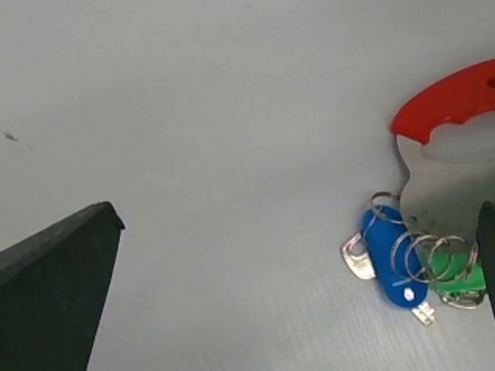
The breadth of the blue tag near (383, 233) is about 0.8 in.
The estimated length of the blue tag near (383, 233) is 1.8 in.
By my estimate, the blue tag near (383, 233) is 10.9 in from the camera.
